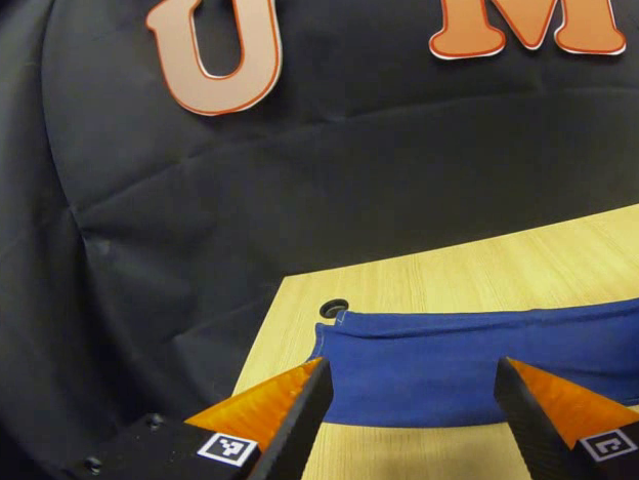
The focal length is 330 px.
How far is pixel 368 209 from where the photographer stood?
597 mm

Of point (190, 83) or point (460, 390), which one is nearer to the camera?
point (460, 390)

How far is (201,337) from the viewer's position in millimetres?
716

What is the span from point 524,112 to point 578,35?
0.603 ft

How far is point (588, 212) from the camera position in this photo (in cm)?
50.2

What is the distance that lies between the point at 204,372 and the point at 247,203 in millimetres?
477

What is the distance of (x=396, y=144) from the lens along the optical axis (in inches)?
19.64

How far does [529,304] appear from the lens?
1.323 ft

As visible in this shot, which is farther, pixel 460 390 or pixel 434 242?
pixel 434 242

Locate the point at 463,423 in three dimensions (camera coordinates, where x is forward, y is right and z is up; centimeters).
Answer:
(27.9, 13.8, -23.0)

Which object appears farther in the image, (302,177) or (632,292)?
(302,177)

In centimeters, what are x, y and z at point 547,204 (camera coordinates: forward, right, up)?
(51.2, 43.1, 7.6)

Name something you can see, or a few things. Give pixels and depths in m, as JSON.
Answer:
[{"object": "wooden table", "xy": [534, 263], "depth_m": 0.476}, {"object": "black cloth wall", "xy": [421, 160], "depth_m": 0.511}]

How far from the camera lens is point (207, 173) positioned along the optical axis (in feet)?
1.93

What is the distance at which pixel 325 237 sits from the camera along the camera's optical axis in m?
0.66

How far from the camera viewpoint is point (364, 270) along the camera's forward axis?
66.2 centimetres

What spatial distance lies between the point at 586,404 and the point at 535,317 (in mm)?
359

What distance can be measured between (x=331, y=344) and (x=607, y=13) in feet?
2.45
